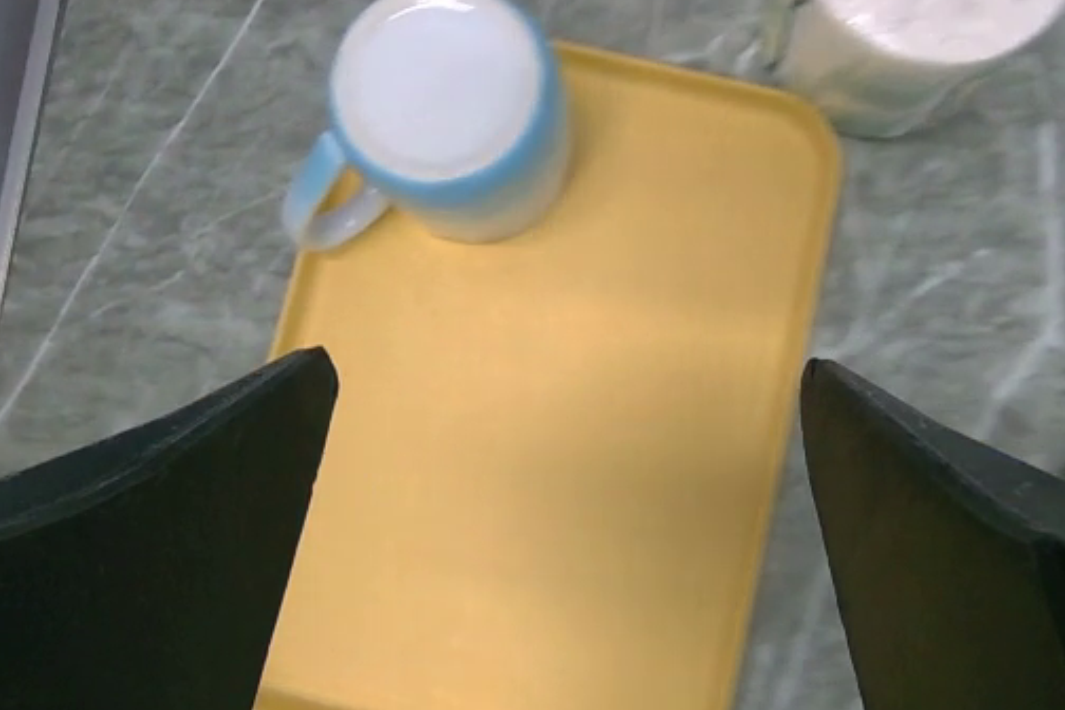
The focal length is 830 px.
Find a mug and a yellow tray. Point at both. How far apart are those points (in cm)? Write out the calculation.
Mug: at (446, 106), depth ≈ 28.5 cm
Yellow tray: at (527, 565), depth ≈ 35.1 cm
Gap in the image plane ≈ 18.3 cm
Depth gap = 35.1 − 28.5 = 6.6 cm
Straight-line distance = √(gap in the image plane² + depth gap²) = √(18.3² + 6.6²) = 19.5 cm
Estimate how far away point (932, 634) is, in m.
0.090
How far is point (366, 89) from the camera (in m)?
0.286
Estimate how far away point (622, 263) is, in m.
0.367
